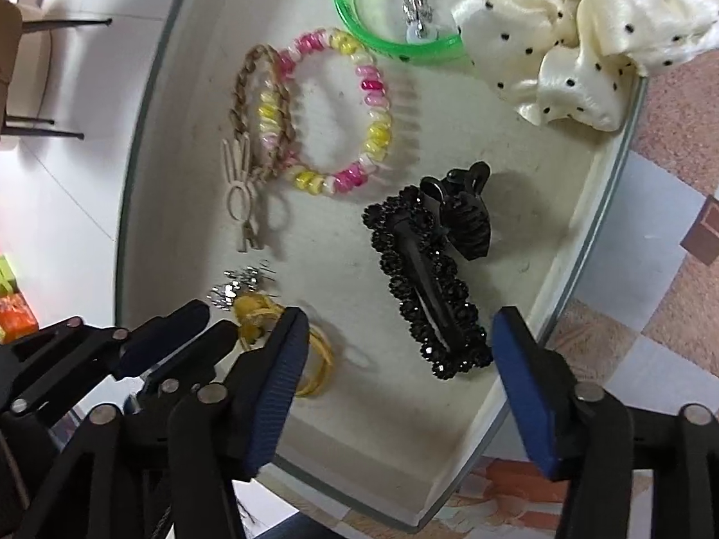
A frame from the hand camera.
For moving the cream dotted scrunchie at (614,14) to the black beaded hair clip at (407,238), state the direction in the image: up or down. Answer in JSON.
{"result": "down"}
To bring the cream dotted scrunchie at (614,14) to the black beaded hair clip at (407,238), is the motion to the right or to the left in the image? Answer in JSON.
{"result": "left"}
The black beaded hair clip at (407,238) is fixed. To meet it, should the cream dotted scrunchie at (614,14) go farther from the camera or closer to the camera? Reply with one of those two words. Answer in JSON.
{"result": "farther"}
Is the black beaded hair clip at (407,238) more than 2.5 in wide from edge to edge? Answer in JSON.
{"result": false}
